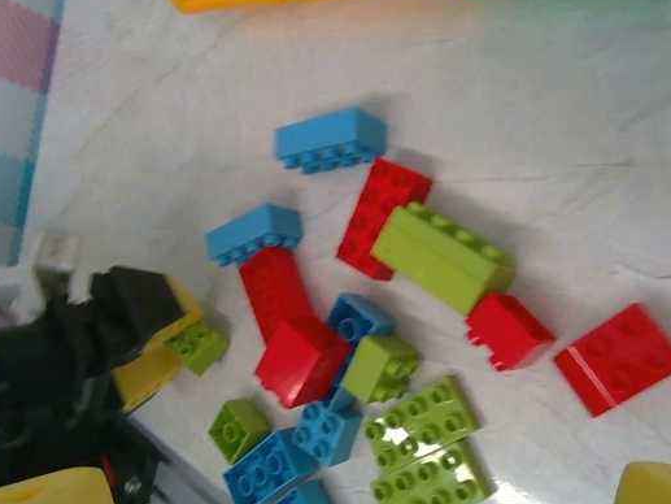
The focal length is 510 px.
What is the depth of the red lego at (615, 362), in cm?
21.4
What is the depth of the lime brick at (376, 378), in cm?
28.0
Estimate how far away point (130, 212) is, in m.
0.472
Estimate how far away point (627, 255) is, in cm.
22.9
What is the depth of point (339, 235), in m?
0.326
